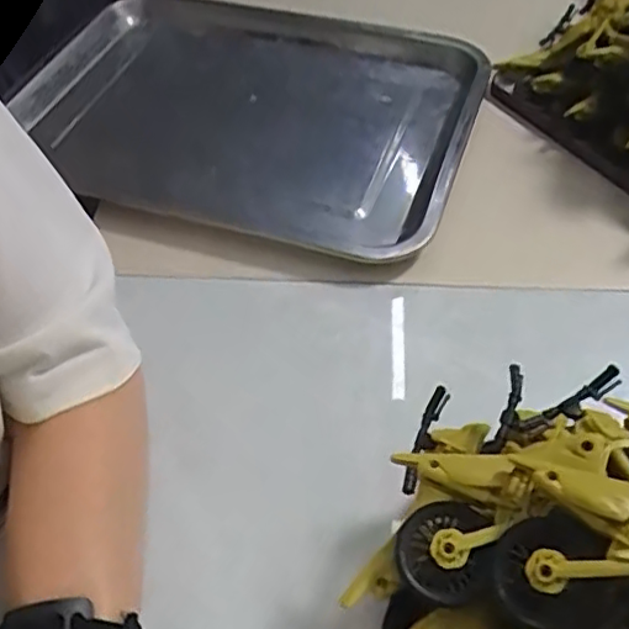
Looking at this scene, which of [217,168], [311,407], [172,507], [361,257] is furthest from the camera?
[217,168]

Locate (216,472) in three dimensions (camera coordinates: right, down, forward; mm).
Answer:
(-51, 83, 374)

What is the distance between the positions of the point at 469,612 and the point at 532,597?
0.030 metres

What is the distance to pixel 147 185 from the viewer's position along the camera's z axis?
0.474 m

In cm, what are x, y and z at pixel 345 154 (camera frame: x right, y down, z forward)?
(2.3, -11.5, 50.8)

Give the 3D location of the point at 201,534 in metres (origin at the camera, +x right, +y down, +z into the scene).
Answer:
(-0.055, 0.108, 0.351)

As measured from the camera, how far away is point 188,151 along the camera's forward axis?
50.7 cm

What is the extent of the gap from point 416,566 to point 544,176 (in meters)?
0.332

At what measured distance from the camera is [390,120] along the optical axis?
0.520 m

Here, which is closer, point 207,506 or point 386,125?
point 207,506

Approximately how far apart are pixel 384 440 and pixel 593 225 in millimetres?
217

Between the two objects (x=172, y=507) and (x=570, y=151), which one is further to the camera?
(x=570, y=151)

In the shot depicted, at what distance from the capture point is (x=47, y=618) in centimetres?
27.6

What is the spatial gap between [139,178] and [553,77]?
30.0cm

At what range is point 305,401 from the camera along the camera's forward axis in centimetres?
40.0

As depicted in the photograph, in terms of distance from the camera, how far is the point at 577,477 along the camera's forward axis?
260 mm

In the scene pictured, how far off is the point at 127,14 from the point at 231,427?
410 mm

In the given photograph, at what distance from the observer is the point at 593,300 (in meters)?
0.427

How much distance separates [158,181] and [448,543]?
1.031ft

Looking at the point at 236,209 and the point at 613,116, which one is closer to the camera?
the point at 236,209

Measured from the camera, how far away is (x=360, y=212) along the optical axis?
476 mm

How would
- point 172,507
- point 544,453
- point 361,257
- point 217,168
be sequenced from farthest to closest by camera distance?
point 217,168, point 361,257, point 172,507, point 544,453

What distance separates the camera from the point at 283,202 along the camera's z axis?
1.595 feet
